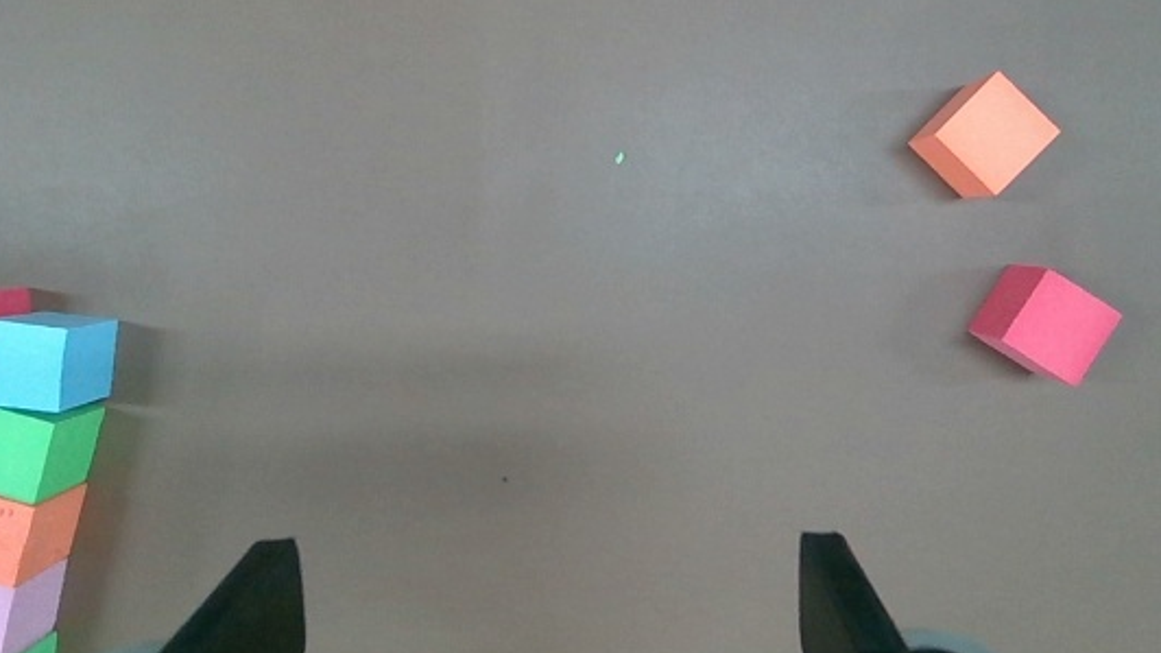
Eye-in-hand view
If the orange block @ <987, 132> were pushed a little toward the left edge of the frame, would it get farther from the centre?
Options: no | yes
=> no
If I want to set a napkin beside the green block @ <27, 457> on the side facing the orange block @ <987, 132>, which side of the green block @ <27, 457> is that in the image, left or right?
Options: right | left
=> right
